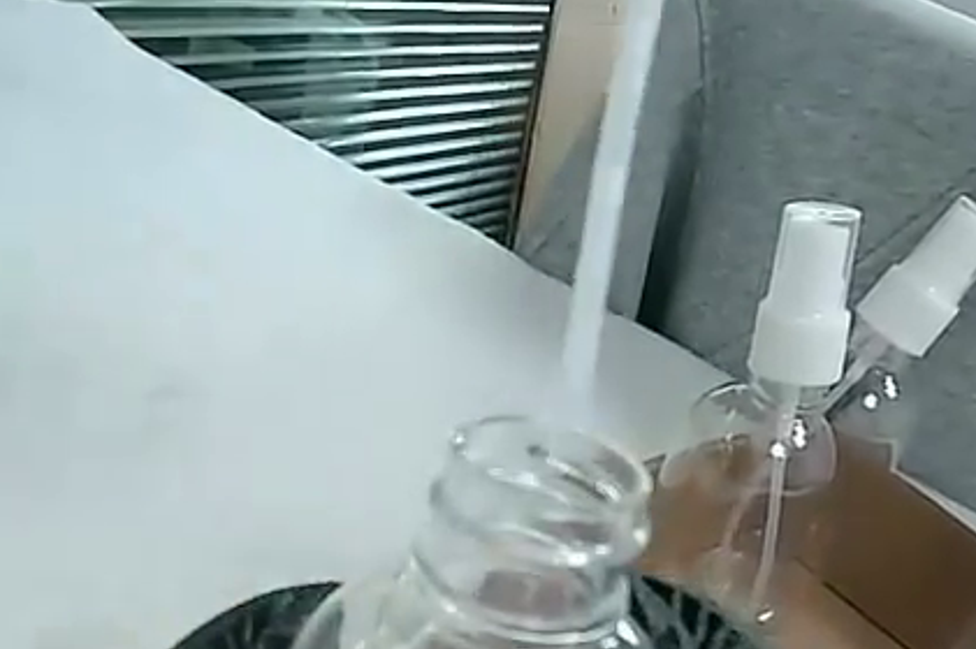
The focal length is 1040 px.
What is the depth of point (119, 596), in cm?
28.7
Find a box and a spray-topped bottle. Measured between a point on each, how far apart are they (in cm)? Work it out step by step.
Box: at (884, 594), depth ≈ 35.4 cm
Spray-topped bottle: at (909, 309), depth ≈ 27.1 cm
Gap across the image ≈ 9.0 cm
Depth gap = 35.4 - 27.1 = 8.3 cm
Distance = √(gap across the image² + depth gap²) = √(9.0² + 8.3²) = 12.2 cm
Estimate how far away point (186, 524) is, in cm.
31.6
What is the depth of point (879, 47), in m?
0.409
